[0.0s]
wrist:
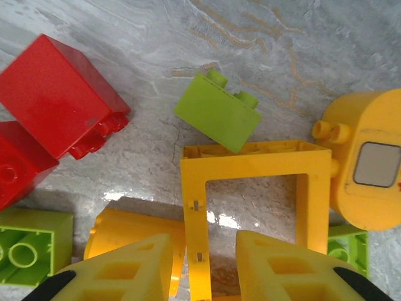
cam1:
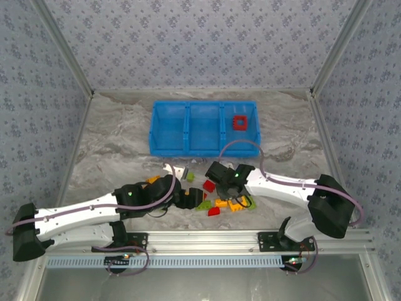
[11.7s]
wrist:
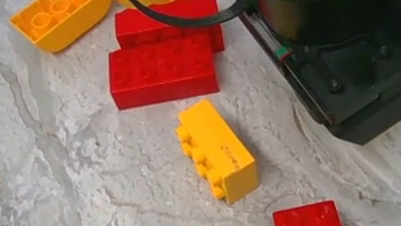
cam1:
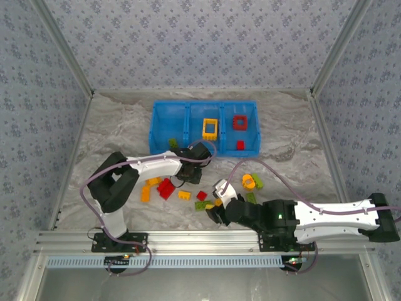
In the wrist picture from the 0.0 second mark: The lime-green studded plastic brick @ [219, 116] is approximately 0.019 metres in width.
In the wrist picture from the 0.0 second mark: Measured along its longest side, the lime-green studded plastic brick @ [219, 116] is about 0.031 metres.
